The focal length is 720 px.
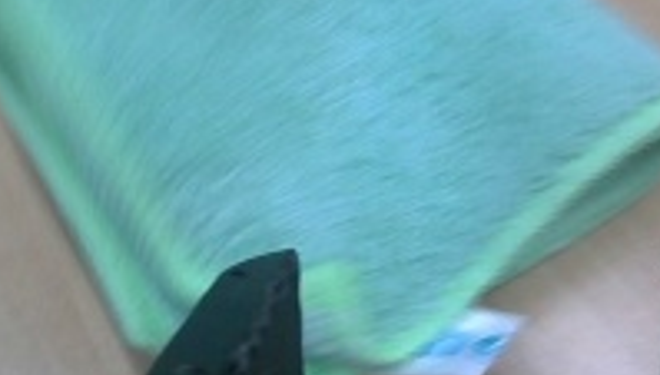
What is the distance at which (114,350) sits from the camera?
0.545ft

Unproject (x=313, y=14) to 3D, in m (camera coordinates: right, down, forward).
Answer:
(-0.003, -0.041, 0.180)

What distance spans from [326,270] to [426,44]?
59 millimetres

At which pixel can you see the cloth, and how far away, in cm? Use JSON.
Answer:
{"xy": [336, 114], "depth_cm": 16.5}

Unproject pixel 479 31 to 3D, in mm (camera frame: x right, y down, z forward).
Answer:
(34, -35, 165)

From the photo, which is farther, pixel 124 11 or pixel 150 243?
pixel 124 11

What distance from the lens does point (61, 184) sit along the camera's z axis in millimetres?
184

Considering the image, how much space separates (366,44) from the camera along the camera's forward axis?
0.566 ft

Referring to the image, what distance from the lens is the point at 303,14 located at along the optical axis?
0.18 meters

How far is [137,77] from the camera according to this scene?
0.18 meters

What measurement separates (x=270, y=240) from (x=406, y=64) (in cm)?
5.2

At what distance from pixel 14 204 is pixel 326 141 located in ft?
0.29

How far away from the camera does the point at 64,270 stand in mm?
181

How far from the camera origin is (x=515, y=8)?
0.542 ft

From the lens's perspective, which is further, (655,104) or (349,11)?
(349,11)

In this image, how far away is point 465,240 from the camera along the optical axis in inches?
5.59

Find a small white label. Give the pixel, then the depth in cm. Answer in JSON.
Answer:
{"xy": [462, 353], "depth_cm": 13.6}

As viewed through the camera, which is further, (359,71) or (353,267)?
(359,71)
